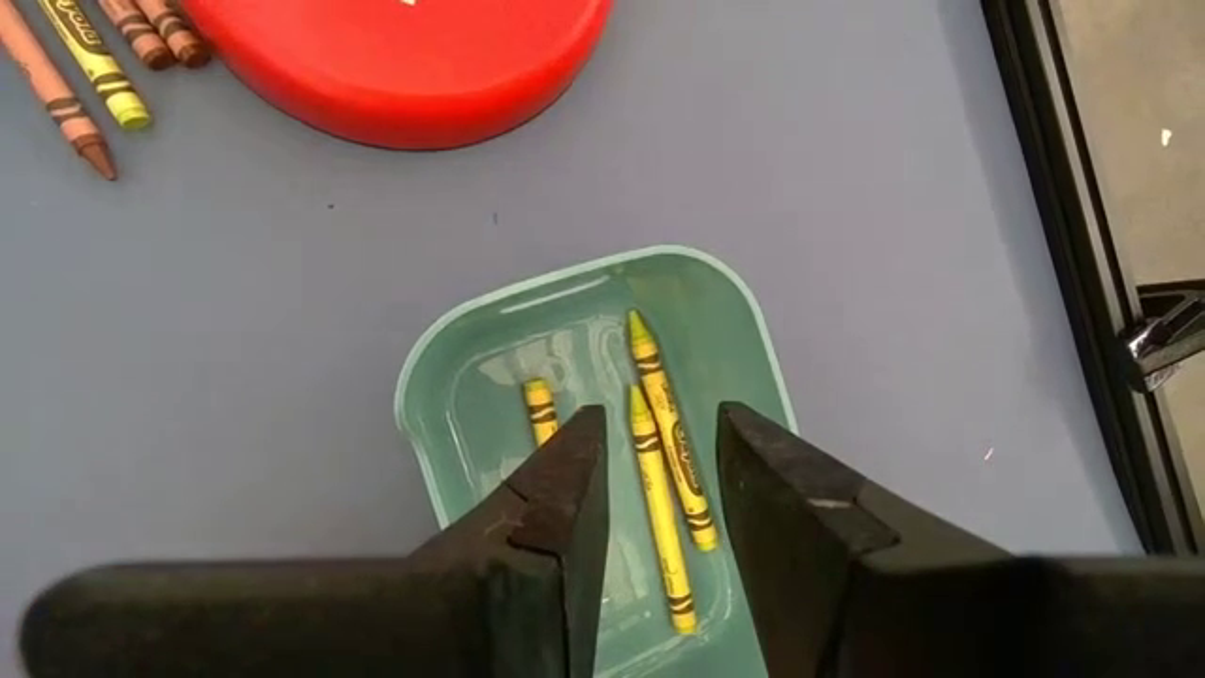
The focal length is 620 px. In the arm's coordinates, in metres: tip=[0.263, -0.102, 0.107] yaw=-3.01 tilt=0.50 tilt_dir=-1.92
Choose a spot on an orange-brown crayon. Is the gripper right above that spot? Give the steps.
Orange-brown crayon: pixel (68, 125)
Going straight down, the gripper lands at: (553, 418)
Offset right in the picture ≈ -0.144 m
Offset up in the picture ≈ 0.087 m
Picture right, in the arm's axes = (cos(yaw), sin(yaw)) = (cos(-3.01), sin(-3.01)) = (-0.991, -0.131)
Picture up, in the arm's axes = (-sin(yaw), cos(yaw)) = (0.131, -0.991)
Move = offset right · picture right + offset up · picture up = -0.144 · (-0.991, -0.131) + 0.087 · (0.131, -0.991) = (0.154, -0.067) m
Target = tip + move = (0.263, -0.102) + (0.154, -0.067) = (0.417, -0.169) m
Length of the move = √(0.154² + (-0.067)²) = 0.168 m
Lined up (within 0.02 m)? 0.168 ≥ 0.02, so no
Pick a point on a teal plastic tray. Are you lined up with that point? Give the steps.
Teal plastic tray: pixel (541, 328)
Going straight down, the gripper lands at: (553, 418)
Offset right in the picture ≈ -0.005 m
Offset up in the picture ≈ 0.031 m
Picture right, in the arm's axes = (cos(yaw), sin(yaw)) = (cos(-3.01), sin(-3.01)) = (-0.991, -0.131)
Picture up, in the arm's axes = (-sin(yaw), cos(yaw)) = (0.131, -0.991)
Move = offset right · picture right + offset up · picture up = -0.005 · (-0.991, -0.131) + 0.031 · (0.131, -0.991) = (0.009, -0.030) m
Target = tip + move = (0.263, -0.102) + (0.009, -0.030) = (0.272, -0.132) m
Length of the move = √(0.009² + (-0.030)²) = 0.031 m
Lined up (within 0.02 m)? 0.031 ≥ 0.02, so no
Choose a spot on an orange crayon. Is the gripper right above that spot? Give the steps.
Orange crayon: pixel (185, 46)
Going straight down, the gripper lands at: (553, 418)
Offset right in the picture ≈ -0.115 m
Offset up in the picture ≈ 0.113 m
Picture right, in the arm's axes = (cos(yaw), sin(yaw)) = (cos(-3.01), sin(-3.01)) = (-0.991, -0.131)
Picture up, in the arm's axes = (-sin(yaw), cos(yaw)) = (0.131, -0.991)
Move = offset right · picture right + offset up · picture up = -0.115 · (-0.991, -0.131) + 0.113 · (0.131, -0.991) = (0.129, -0.097) m
Target = tip + move = (0.263, -0.102) + (0.129, -0.097) = (0.392, -0.199) m
Length of the move = √(0.129² + (-0.097)²) = 0.161 m
Lined up (within 0.02 m)? 0.161 ≥ 0.02, so no
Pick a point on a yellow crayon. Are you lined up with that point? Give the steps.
Yellow crayon: pixel (646, 356)
Going straight down, the gripper lands at: (553, 418)
Offset right in the picture ≈ 0.032 m
Offset up in the picture ≈ 0.022 m
Picture right, in the arm's axes = (cos(yaw), sin(yaw)) = (cos(-3.01), sin(-3.01)) = (-0.991, -0.131)
Picture up, in the arm's axes = (-sin(yaw), cos(yaw)) = (0.131, -0.991)
Move = offset right · picture right + offset up · picture up = 0.032 · (-0.991, -0.131) + 0.022 · (0.131, -0.991) = (-0.029, -0.026) m
Target = tip + move = (0.263, -0.102) + (-0.029, -0.026) = (0.234, -0.128) m
Length of the move = √((-0.029)² + (-0.026)²) = 0.039 m
Lined up (within 0.02 m)? 0.039 ≥ 0.02, so no
